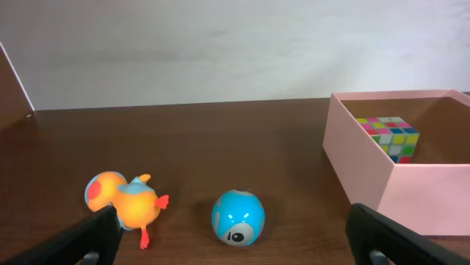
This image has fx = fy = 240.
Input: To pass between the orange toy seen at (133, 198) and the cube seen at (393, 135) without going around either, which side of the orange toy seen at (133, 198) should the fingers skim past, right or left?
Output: Right
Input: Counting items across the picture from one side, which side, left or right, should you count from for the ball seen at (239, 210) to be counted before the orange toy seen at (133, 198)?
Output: Right
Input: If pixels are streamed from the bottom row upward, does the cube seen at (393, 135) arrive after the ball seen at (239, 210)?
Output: Yes
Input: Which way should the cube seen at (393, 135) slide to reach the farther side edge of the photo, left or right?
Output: Left
